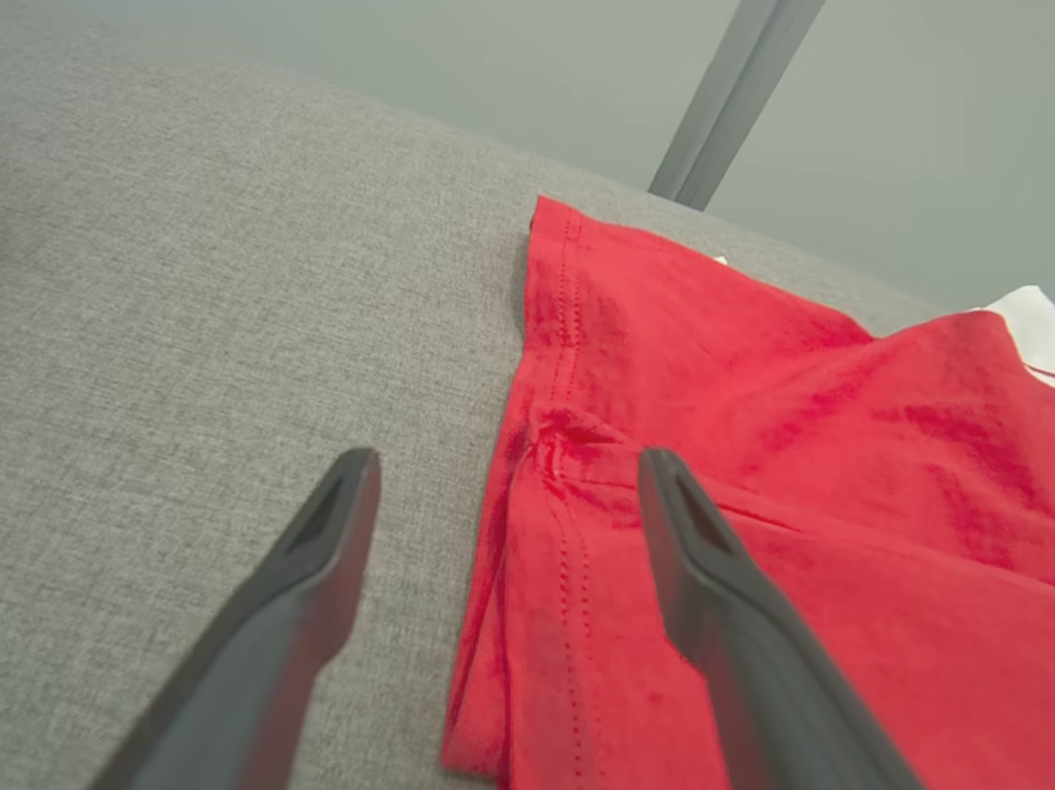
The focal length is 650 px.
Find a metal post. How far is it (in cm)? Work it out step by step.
Pixel: (741, 85)
Edges: (709, 66), (767, 100)
Apparent size = sqrt((767 - 709)^2 + (100 - 66)^2) = 67 px
True size ≈ 6.8 cm
Depth = focal length * true size / apparent size = 650 * 6.8 / 67 = 66.0 cm
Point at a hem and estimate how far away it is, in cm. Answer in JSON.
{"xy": [557, 600], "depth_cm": 14.0}
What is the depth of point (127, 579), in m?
0.13
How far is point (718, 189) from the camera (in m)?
0.70
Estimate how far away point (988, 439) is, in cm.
21.6
